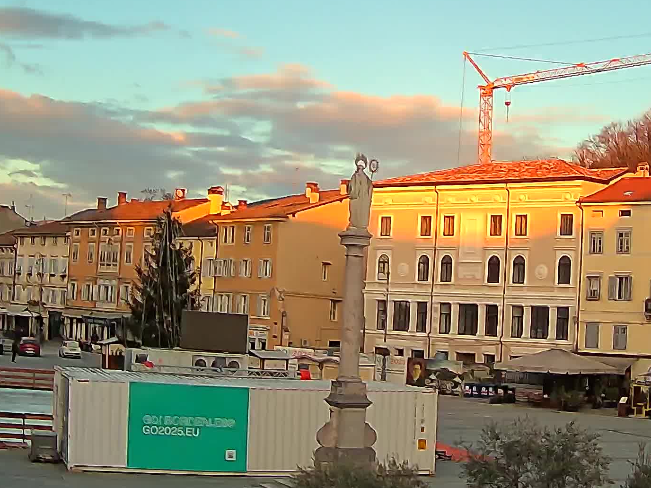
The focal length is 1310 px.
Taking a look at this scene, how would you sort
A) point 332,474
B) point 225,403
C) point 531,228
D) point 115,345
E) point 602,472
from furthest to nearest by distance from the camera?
point 531,228
point 115,345
point 225,403
point 602,472
point 332,474

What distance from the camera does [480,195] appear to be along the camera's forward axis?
75284 mm

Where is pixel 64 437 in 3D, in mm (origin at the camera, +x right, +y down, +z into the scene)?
(-6707, 4980, 34762)

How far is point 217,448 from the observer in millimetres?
33634

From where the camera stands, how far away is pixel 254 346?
2961 inches

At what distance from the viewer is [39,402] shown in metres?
43.4

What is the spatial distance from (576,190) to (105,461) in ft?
143

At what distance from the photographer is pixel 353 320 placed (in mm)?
25659

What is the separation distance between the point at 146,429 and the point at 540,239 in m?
42.4

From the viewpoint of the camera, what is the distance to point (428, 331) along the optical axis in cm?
7688

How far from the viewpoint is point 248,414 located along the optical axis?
3338 cm

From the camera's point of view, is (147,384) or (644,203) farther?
(644,203)

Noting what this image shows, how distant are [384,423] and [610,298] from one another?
123 feet

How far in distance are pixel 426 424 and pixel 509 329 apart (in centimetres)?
3958

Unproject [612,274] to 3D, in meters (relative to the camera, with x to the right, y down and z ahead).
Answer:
(15.21, 1.63, 68.56)

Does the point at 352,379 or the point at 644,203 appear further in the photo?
the point at 644,203

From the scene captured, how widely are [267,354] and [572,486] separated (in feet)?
98.2

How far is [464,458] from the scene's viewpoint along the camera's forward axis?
128 feet

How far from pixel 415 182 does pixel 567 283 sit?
40.8ft

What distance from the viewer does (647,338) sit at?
66.6 m

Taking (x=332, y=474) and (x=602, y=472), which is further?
(x=602, y=472)

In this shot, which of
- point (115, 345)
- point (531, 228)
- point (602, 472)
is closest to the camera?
point (602, 472)

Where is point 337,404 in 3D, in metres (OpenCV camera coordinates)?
(0.25, 3.06, 25.23)
